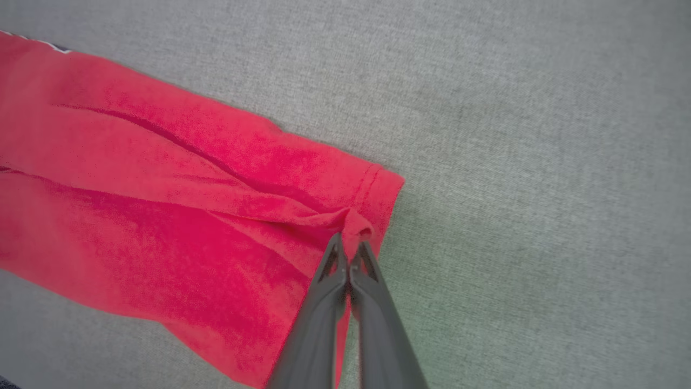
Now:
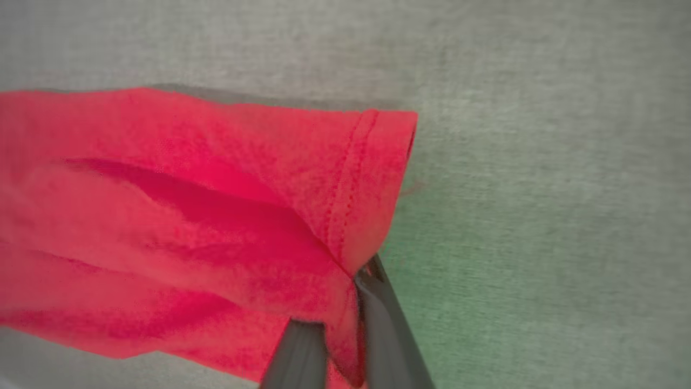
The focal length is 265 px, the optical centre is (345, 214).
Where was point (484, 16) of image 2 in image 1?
[491, 94]
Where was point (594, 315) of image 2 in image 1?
[548, 322]
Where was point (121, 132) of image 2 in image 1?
[200, 106]
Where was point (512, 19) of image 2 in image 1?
[509, 100]
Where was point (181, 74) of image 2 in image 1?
[265, 77]
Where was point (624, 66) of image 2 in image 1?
[579, 145]
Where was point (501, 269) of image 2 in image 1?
[481, 272]
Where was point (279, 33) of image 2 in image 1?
[349, 69]
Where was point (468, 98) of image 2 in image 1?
[474, 143]
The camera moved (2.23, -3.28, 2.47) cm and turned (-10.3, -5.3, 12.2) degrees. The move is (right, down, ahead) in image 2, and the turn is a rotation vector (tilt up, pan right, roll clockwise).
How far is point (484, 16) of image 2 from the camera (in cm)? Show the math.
Match in image 1: (491, 94)
Lens distortion: small
With the camera's turn undone = (491, 94) rotated by (10.3, 5.3, -12.2) degrees = (505, -17)
Parallax in y = -17 − 16 = -33 px
Pixels from centre = -17 − 214 = -231 px
Depth = (focal length × move down − pixels from centre × move ahead) / parallax = (265 × (-3.28) − (-231) × 2.47) / (-33) = (-869.2 − (-570.57)) / (-33) = -298.63 / (-33) = 9.0 cm
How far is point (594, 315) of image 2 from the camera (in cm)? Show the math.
Match in image 1: (548, 322)
Lens distortion: too large to triangulate
Estimated depth ≈ 10.2 cm
